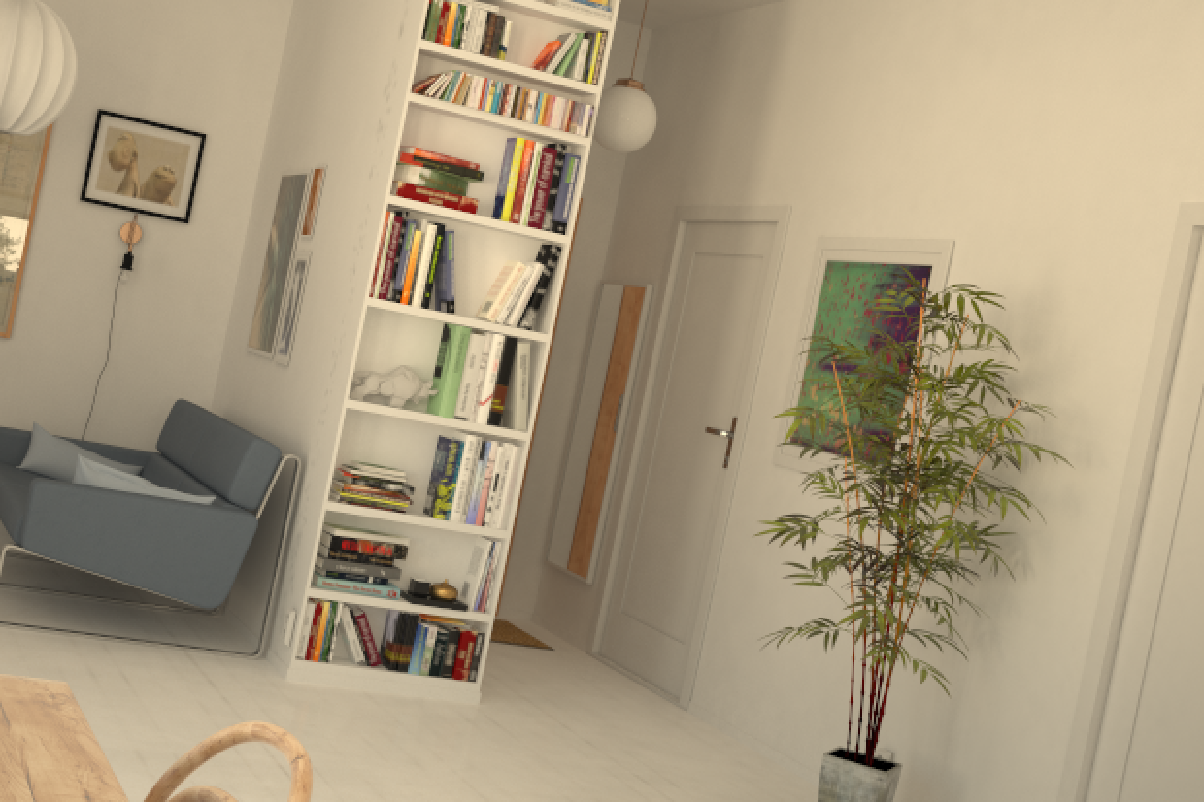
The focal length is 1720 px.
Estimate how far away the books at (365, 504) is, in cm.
603.1
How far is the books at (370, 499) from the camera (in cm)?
603.8
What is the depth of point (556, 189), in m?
6.168
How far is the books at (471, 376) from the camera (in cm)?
613.4
